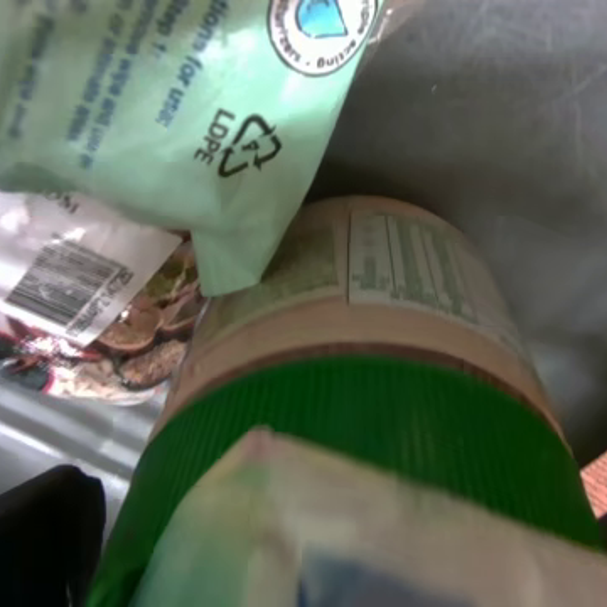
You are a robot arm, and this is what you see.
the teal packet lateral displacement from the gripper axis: 2 cm to the left.
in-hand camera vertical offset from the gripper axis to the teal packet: 7 cm up.
